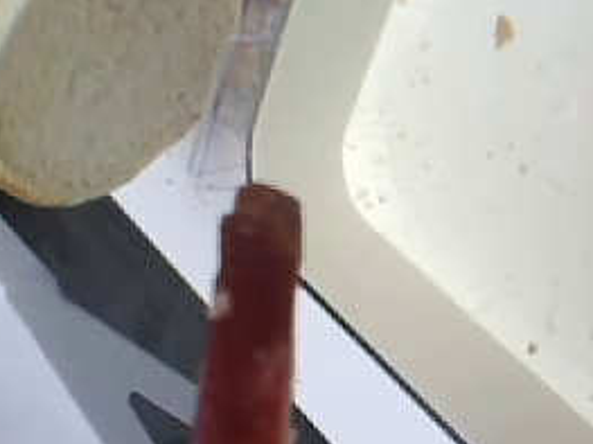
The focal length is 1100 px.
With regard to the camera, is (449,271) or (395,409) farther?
(395,409)

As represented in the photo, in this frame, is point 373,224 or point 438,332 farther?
point 373,224

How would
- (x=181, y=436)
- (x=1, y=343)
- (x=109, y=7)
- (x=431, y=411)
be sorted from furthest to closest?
(x=181, y=436), (x=1, y=343), (x=109, y=7), (x=431, y=411)

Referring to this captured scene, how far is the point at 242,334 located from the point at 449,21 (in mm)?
155

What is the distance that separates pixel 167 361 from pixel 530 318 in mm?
230

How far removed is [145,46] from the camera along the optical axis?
281 millimetres

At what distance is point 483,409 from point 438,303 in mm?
31

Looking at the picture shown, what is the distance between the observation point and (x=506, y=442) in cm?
23.7

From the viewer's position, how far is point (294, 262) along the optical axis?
0.122m

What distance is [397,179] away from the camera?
0.897ft

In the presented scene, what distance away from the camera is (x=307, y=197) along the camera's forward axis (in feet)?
0.924

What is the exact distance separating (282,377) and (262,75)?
6.38 inches

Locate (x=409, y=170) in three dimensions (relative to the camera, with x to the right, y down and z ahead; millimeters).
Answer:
(27, -12, 270)

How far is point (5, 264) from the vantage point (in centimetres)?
40.9

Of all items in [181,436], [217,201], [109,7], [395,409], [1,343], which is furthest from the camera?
[181,436]

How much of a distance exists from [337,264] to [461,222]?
0.105 ft

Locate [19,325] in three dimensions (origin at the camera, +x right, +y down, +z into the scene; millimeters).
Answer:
(-104, 39, 404)

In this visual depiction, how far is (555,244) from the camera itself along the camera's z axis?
242 millimetres

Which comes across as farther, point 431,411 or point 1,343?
point 1,343

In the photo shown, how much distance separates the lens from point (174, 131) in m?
0.310

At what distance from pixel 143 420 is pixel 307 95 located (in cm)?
21.4

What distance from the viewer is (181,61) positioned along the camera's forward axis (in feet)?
0.964

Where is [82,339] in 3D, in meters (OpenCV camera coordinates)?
(-0.083, 0.046, 0.422)
